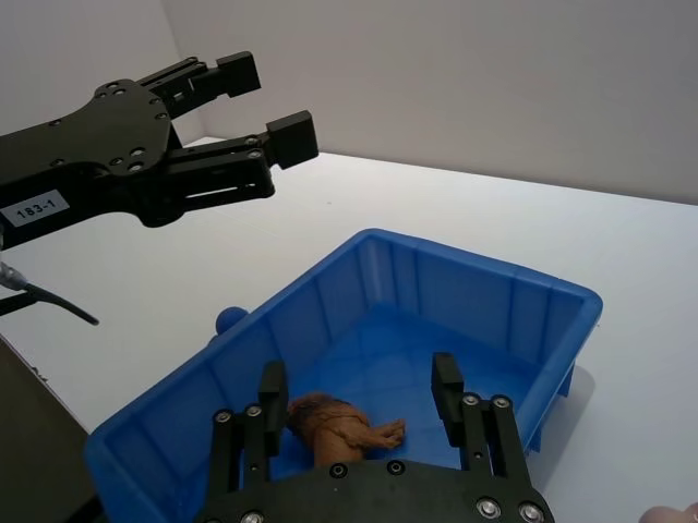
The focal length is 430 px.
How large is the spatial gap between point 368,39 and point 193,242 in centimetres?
34.0

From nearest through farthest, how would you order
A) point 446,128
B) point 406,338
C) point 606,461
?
point 606,461, point 406,338, point 446,128

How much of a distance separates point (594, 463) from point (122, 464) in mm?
254

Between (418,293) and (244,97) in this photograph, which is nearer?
(418,293)

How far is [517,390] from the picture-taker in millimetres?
286

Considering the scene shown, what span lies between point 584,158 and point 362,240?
0.306 m

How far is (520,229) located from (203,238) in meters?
0.365

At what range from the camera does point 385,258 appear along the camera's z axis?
1.125ft

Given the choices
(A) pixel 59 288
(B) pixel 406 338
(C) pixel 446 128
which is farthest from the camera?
(C) pixel 446 128

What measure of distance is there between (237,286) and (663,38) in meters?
0.458

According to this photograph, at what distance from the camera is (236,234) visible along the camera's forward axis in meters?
0.523

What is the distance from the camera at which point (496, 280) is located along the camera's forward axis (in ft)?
0.930

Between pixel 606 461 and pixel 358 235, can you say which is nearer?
pixel 606 461

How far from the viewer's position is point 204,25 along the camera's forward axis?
0.701 metres

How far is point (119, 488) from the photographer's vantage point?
0.198 m

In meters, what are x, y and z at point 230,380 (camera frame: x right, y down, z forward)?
(-0.072, 0.074, 0.266)

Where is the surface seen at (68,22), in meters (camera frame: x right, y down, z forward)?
(-0.411, -0.354, 0.628)

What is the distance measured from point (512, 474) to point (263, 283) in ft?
1.118

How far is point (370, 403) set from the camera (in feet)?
0.958

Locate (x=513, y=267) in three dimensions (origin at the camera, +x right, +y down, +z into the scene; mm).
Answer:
(109, 4, 280)

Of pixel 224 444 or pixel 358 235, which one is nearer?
pixel 224 444

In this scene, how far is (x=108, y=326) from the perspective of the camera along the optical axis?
1.370ft

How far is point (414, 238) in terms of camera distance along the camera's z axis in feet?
1.069
